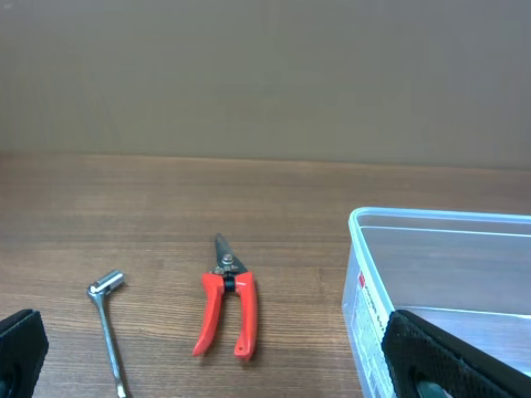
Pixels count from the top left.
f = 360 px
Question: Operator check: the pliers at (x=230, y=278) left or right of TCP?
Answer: My answer: right.

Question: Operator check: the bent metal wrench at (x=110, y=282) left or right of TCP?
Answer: My answer: left.

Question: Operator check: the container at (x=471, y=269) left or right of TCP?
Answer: My answer: right.

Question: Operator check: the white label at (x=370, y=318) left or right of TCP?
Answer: My answer: right.

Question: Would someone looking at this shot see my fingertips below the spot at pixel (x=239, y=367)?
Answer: No.

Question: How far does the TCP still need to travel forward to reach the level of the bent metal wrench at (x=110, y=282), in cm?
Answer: Approx. 20.0cm.

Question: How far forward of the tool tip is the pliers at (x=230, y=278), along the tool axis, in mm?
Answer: Something like 207mm.

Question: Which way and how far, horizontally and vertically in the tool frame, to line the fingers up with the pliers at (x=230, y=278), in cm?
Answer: The alignment correction needed for the pliers at (x=230, y=278) in the tool frame is 1.3cm to the right and 14.8cm down.

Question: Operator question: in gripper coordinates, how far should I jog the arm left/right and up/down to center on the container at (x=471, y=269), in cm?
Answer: The in-plane displacement from the gripper axis to the container at (x=471, y=269) amounts to 22.5cm to the right and 12.1cm down.

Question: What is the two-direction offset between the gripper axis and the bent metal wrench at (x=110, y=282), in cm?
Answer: It's 10.1cm to the left and 14.8cm down in the gripper's frame.

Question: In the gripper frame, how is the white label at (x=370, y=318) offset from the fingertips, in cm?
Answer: The TCP reaches the white label at (x=370, y=318) after a tool-frame translation of 9.8cm to the right, 9.5cm down and 10.0cm forward.

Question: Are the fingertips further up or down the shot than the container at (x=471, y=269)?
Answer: In the shot, the fingertips appear further down.

